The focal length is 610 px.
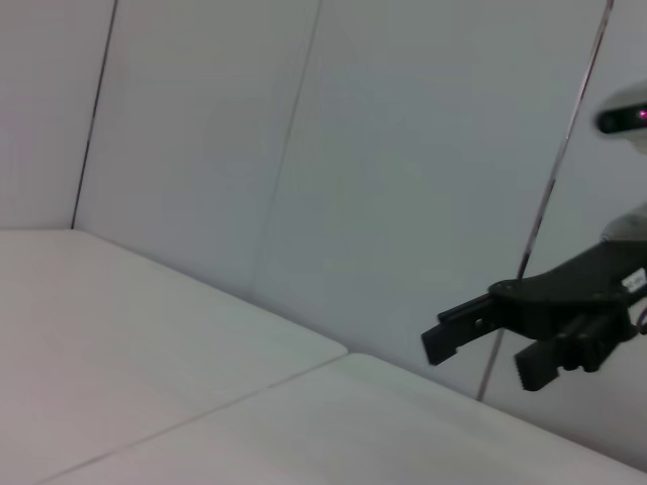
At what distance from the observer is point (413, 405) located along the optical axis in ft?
2.298

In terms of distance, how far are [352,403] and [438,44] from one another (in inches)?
17.73

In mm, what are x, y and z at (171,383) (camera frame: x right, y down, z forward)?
(-141, 134, 600)

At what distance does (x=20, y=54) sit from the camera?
89.2 cm

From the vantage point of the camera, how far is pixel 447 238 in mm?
781

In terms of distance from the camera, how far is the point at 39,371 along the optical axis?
560 mm

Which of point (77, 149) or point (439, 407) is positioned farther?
point (77, 149)

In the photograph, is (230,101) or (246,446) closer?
(246,446)

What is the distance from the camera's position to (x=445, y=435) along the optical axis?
642mm

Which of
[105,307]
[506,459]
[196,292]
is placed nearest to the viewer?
[506,459]

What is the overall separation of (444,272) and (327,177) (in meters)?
0.208

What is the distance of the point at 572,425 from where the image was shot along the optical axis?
72.4 centimetres

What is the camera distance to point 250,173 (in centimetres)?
90.9

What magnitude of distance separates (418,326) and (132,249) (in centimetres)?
49.6

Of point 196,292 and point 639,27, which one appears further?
point 196,292

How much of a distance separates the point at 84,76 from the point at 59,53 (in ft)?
0.187

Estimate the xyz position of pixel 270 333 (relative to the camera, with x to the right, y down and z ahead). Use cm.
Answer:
(-6.1, 11.6, 81.1)

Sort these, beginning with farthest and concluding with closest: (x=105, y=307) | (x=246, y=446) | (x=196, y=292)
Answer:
1. (x=196, y=292)
2. (x=105, y=307)
3. (x=246, y=446)

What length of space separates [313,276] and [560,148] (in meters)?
0.360

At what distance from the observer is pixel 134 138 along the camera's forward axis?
3.289ft

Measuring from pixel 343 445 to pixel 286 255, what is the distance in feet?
1.218

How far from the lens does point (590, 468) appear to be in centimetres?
65.7

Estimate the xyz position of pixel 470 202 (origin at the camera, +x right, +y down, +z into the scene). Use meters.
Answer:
(0.191, -0.054, 0.765)
